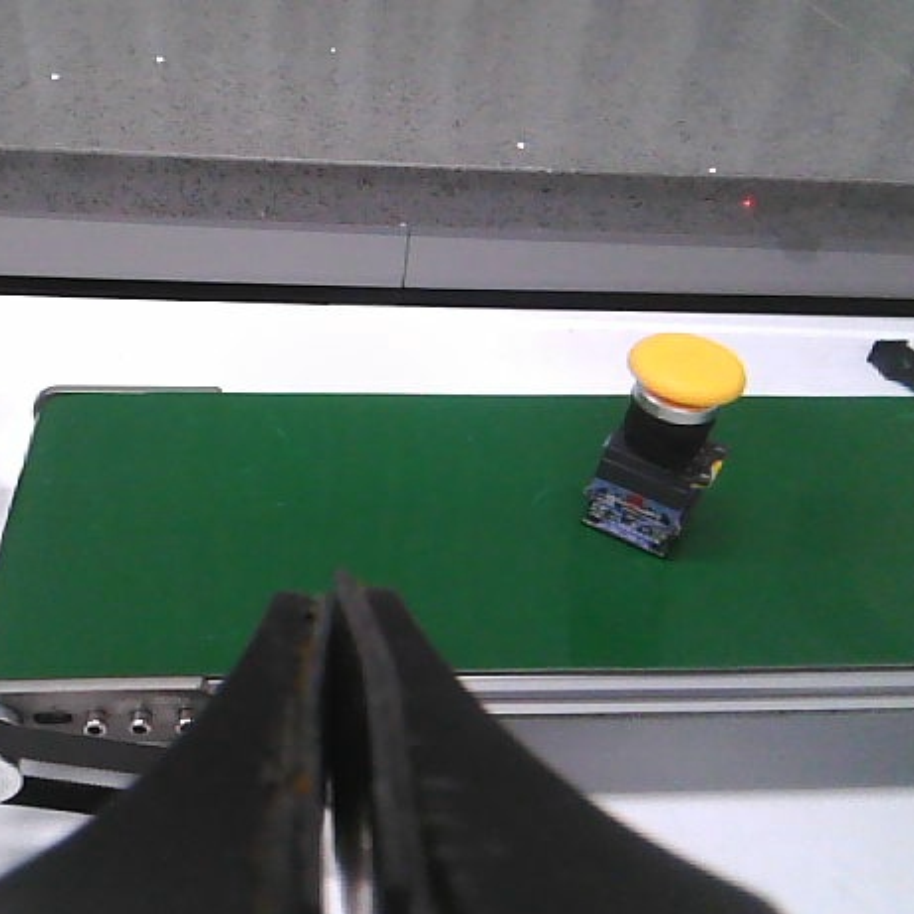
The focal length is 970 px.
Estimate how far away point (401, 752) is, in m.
0.08
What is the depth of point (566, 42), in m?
0.73
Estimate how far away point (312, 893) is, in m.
0.07
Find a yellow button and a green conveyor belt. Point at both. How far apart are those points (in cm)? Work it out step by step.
Yellow button: pixel (692, 371), depth ≈ 32.2 cm
Green conveyor belt: pixel (169, 510), depth ≈ 36.7 cm
Gap in the image plane ≈ 18.7 cm
Depth gap = 36.7 - 32.2 = 4.5 cm
Distance = sqrt(gap in the image plane^2 + depth gap^2) = sqrt(18.7^2 + 4.5^2) = 19.2 cm
